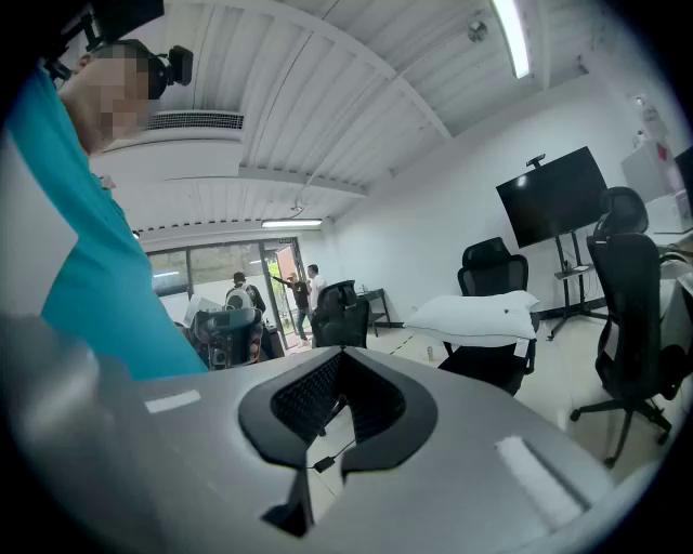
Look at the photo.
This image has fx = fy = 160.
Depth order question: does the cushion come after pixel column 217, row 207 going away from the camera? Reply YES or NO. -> NO
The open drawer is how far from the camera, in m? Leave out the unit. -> no open drawer visible
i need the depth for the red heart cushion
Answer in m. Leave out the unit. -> can't see any red heart cushion
